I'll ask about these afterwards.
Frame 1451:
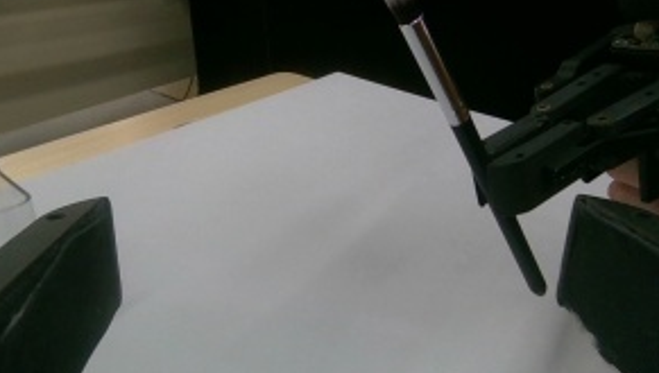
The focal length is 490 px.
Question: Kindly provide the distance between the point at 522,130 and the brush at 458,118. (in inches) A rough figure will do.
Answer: 2 in

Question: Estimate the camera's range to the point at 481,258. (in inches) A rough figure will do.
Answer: 14 in

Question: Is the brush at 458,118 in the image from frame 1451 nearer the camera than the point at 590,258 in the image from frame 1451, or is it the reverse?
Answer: the point at 590,258 in the image from frame 1451

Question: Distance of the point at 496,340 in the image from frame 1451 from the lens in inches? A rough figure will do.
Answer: 11 in

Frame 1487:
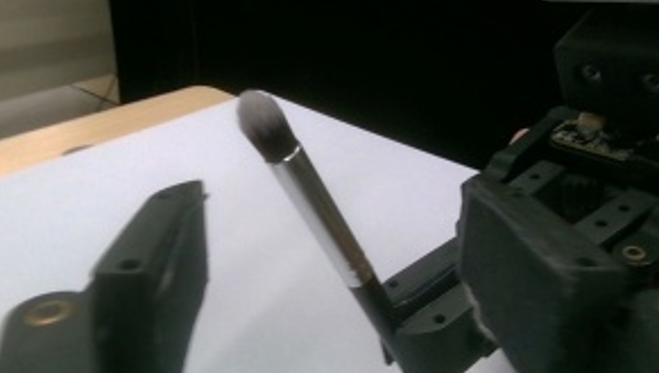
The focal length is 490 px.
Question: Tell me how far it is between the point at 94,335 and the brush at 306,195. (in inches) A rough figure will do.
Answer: 2 in

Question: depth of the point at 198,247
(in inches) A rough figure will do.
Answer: 4 in

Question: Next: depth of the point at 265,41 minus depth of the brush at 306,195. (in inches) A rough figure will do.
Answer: 47 in

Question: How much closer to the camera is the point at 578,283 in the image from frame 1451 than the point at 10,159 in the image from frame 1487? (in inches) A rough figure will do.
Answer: 14 in

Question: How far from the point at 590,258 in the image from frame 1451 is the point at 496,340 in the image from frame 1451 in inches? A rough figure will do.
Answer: 9 in

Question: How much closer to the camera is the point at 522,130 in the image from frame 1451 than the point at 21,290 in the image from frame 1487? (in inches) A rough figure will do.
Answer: 3 in

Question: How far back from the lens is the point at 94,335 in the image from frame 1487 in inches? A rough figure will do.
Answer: 2 in

